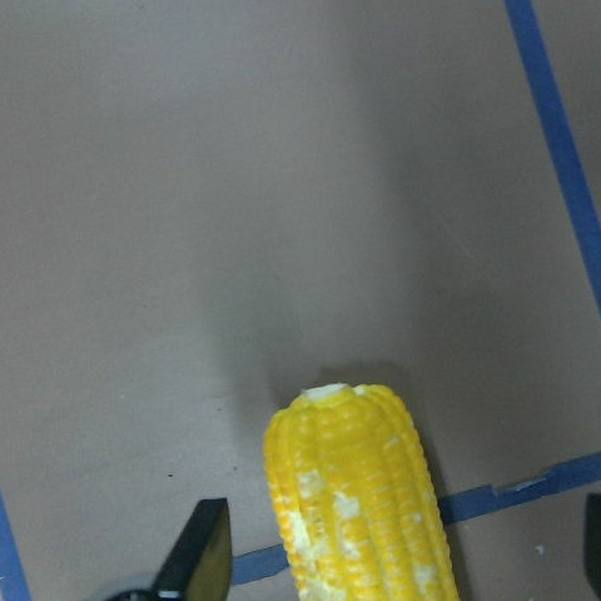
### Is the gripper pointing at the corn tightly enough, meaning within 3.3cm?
Yes

